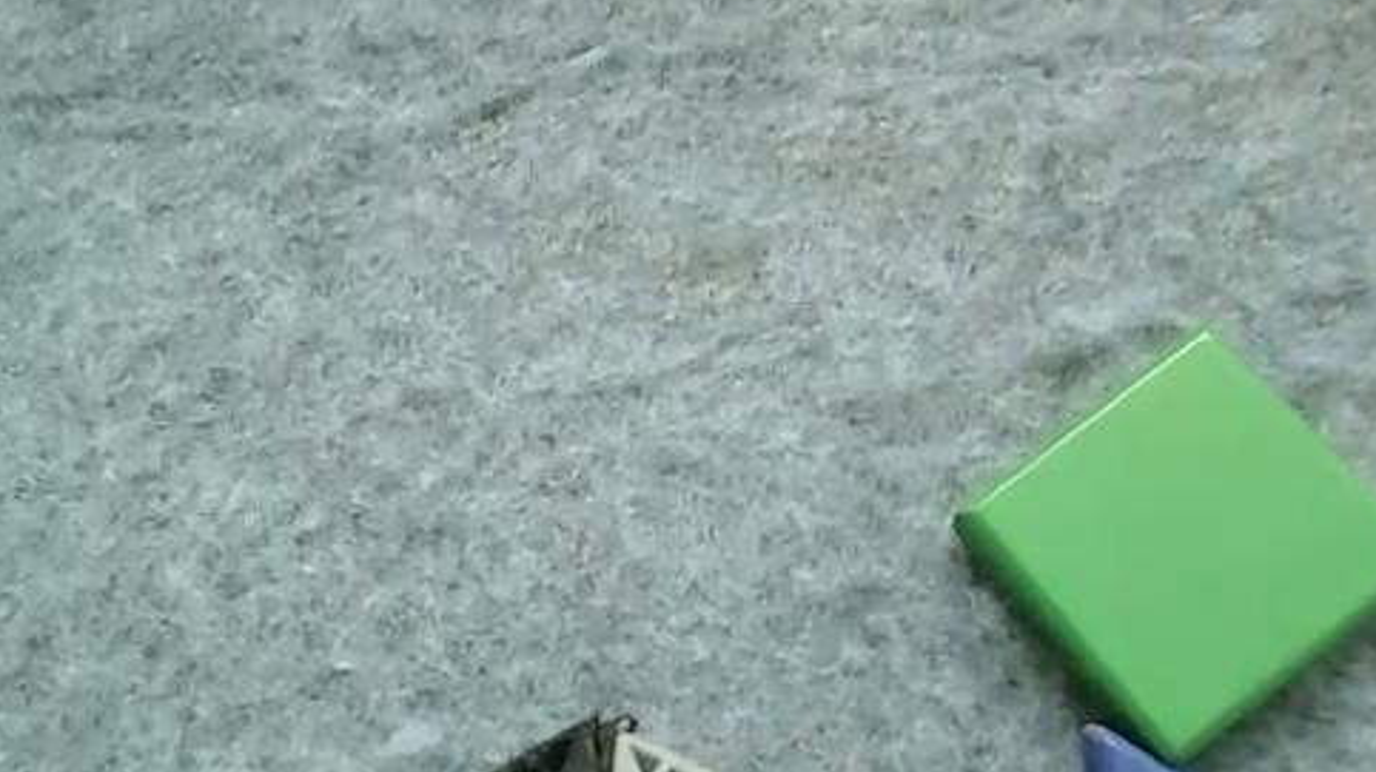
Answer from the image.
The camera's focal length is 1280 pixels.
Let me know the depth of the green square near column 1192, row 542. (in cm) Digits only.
13.5
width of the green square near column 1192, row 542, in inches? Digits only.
1.4
